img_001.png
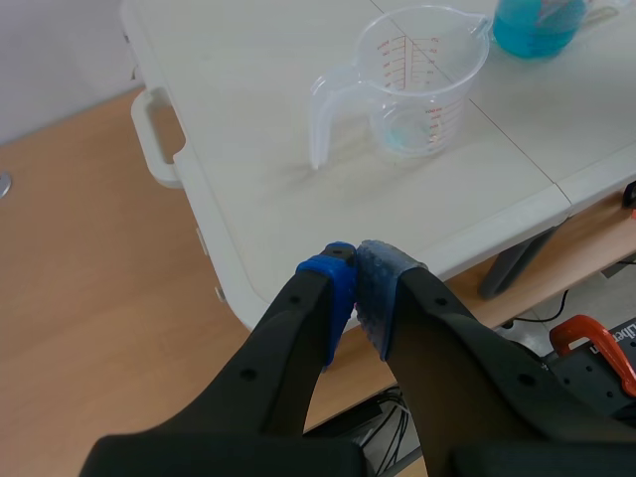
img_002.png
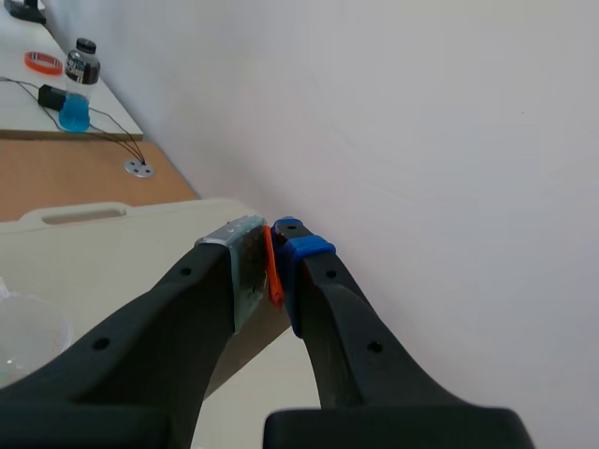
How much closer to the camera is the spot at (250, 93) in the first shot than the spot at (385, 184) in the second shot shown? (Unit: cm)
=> 26 centimetres
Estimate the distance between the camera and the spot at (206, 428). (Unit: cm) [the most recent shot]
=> about 37 centimetres
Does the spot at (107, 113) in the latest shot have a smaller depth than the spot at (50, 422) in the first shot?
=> no
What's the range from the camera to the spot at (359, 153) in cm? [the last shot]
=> about 68 centimetres
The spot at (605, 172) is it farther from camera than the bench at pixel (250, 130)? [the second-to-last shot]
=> no
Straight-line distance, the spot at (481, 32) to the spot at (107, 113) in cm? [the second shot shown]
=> about 96 centimetres
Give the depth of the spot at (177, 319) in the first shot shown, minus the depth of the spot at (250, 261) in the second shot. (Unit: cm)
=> 43 centimetres
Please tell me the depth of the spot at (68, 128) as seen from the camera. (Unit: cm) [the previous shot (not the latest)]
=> about 75 centimetres
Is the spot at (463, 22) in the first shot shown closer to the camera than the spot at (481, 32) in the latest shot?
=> yes
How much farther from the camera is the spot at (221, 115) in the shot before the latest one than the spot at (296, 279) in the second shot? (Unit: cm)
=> 29 centimetres
